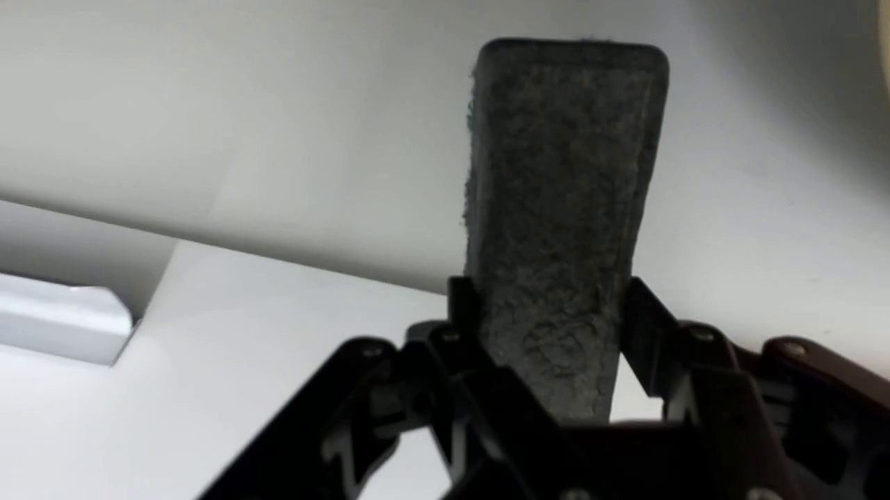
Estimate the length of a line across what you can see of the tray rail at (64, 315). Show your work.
Physical size ~ 4.9 cm
Edges: (59, 355), (69, 285)
Apparent size = sqrt((69 - 59)**2 + (355 - 285)**2) = 71 px
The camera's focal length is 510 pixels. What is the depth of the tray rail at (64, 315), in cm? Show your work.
Distance from the camera = focal length * physical size / apparent size = 510 * 4.9 / 71 = 35.2 cm
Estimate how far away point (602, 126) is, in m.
0.13
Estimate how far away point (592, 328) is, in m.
0.15
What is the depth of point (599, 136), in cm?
13.3
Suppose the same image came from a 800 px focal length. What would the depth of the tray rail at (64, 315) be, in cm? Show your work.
Distance from the camera = focal length * physical size / apparent size = 800 * 4.9 / 71 = 55.2 cm
